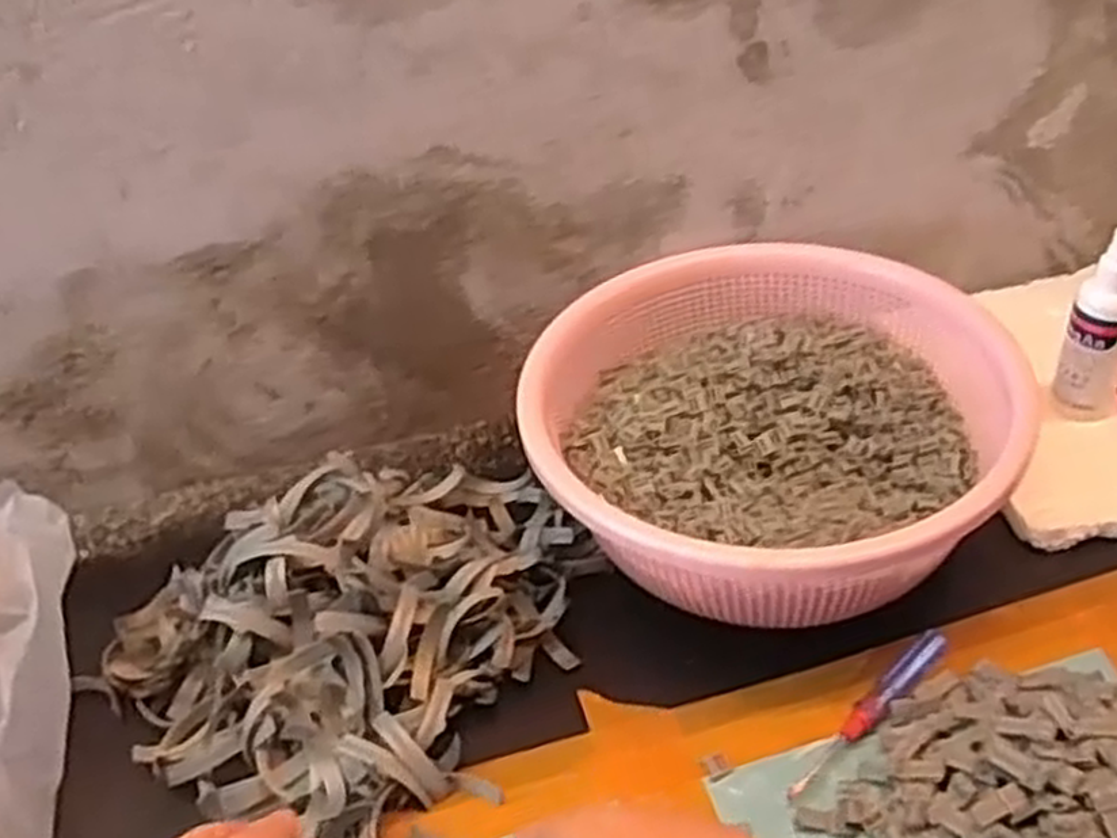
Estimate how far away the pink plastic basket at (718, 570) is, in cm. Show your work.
Edges: (518, 433), (1037, 433)
Real size across the line of sight: about 29.7 cm
Size in pixels = 1037 - 518 = 519 px
Focal length: about 1030 px
Distance = focal length * real size / size in pixels = 1030 * 29.7 / 519 = 58.9 cm
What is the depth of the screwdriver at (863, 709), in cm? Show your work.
Edges: (943, 632), (790, 799)
Real size across the line of sight: about 11.1 cm
Size in pixels = sqrt((943 - 790)^2 + (799 - 632)^2) = 226 px
Distance = focal length * real size / size in pixels = 1030 * 11.1 / 226 = 50.6 cm
